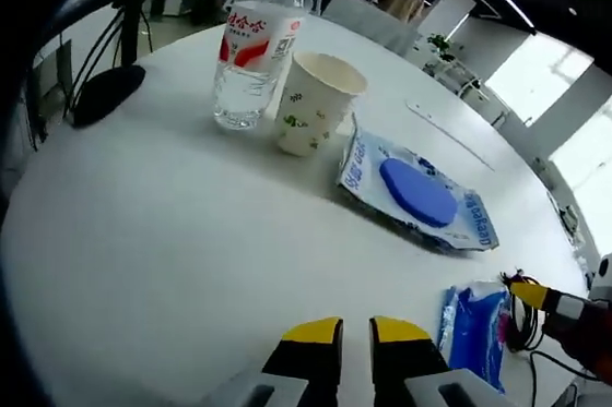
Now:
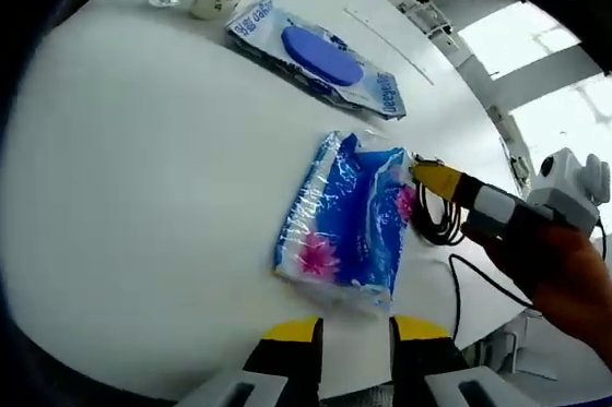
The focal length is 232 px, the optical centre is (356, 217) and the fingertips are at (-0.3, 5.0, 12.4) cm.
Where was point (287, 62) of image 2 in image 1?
[405, 221]
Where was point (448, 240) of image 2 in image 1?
[532, 344]
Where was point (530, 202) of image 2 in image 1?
[593, 299]
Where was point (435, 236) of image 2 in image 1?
[522, 345]
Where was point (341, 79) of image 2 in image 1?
[444, 221]
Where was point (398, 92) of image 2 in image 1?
[488, 218]
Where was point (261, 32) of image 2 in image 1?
[365, 175]
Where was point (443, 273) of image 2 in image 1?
[524, 367]
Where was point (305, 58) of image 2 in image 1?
[411, 204]
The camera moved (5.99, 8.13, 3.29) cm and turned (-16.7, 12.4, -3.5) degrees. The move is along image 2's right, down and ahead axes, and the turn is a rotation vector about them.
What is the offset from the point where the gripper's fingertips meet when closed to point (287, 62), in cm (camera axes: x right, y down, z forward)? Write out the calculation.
In image 1: (405, 221)
Lens distortion: too large to triangulate
Depth ≈ 16.1 cm
Right of the camera ≈ -5.9 cm
Down from the camera ≈ -13.4 cm
From the fingertips = (right, down, depth) - fingertips = (-5.9, -13.4, 16.1) - (-0.3, 5.0, 12.4) = (-5.6, -18.4, 3.7) cm
Would closing now pinch that exact spot? no
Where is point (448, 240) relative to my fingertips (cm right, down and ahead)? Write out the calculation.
In image 1: (532, 344)
Lens distortion: too large to triangulate
Depth ≈ 26.6 cm
Right of the camera ≈ 11.2 cm
Down from the camera ≈ 2.8 cm
From the fingertips = (right, down, depth) - fingertips = (11.2, 2.8, 26.6) - (-0.3, 5.0, 12.4) = (11.5, -2.2, 14.2) cm
Would closing now pinch that exact spot? no
